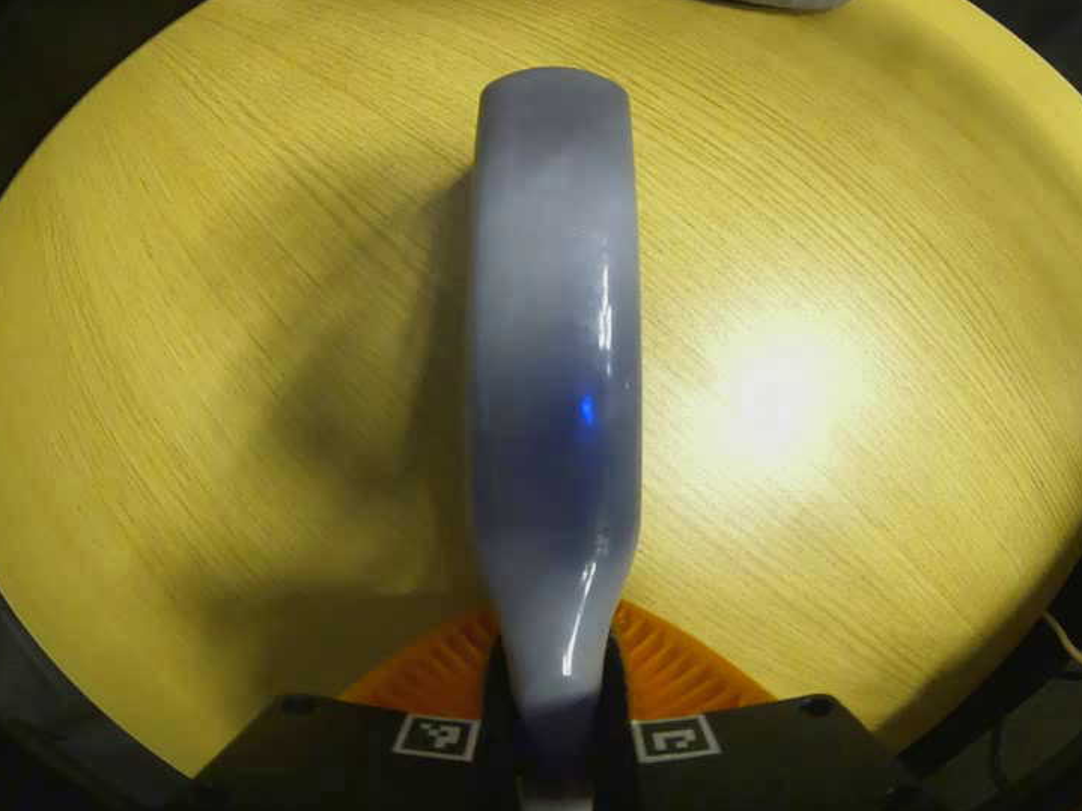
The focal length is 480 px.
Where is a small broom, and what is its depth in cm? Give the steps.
Pixel: (557, 340)
Edges: (470, 485), (640, 485)
Apparent size = 640 - 470 = 170 px
Actual size: about 3.5 cm
Distance from the camera = focal length * actual size / apparent size = 480 * 3.5 / 170 = 9.9 cm
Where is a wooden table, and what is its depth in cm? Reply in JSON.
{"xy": [200, 325], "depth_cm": 14.8}
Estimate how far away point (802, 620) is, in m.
0.152
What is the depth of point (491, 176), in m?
0.095
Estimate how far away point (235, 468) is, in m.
0.147
